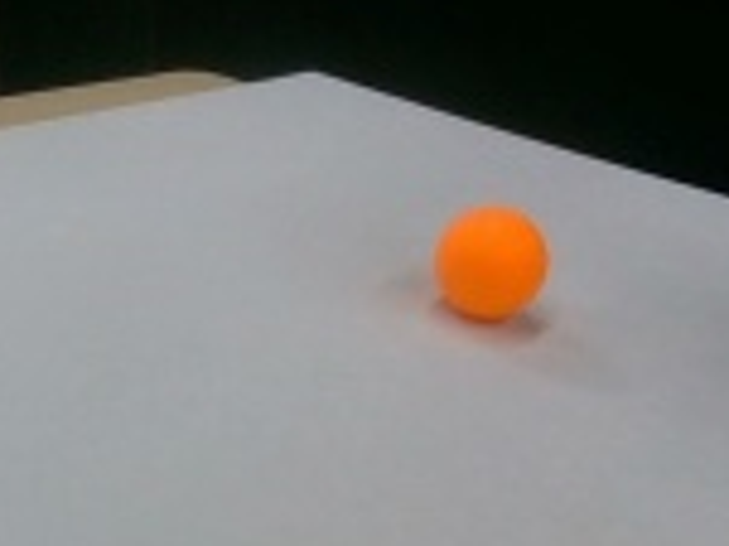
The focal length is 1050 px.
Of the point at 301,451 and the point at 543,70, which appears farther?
the point at 543,70

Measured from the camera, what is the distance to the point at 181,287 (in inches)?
14.75

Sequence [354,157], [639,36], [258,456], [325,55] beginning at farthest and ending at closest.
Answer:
1. [325,55]
2. [639,36]
3. [354,157]
4. [258,456]

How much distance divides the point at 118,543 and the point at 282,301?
0.500 ft

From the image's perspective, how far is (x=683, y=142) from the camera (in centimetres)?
90.4

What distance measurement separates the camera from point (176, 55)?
1318mm

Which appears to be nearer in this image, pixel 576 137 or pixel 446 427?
pixel 446 427

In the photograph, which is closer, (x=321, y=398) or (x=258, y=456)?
(x=258, y=456)

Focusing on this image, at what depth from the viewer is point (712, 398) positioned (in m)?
0.373

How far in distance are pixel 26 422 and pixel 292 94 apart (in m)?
0.408

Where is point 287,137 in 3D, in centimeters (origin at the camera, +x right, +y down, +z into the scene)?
(-4.3, -7.2, 56.9)

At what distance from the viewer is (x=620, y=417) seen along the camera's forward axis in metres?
0.348

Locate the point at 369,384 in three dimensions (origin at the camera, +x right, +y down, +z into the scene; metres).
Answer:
(0.000, 0.036, 0.336)

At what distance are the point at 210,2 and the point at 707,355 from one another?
97.4cm

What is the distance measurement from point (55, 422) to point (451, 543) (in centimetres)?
11.1

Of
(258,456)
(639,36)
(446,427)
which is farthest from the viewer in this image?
(639,36)

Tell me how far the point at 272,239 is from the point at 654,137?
1.852 feet

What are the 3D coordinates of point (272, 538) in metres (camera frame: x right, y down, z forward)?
(-0.023, 0.065, 0.253)

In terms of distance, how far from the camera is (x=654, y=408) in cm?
35.8

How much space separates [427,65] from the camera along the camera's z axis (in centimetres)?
106.0

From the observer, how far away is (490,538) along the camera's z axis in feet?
0.895

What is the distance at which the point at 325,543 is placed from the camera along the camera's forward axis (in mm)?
256

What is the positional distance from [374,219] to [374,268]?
0.058m
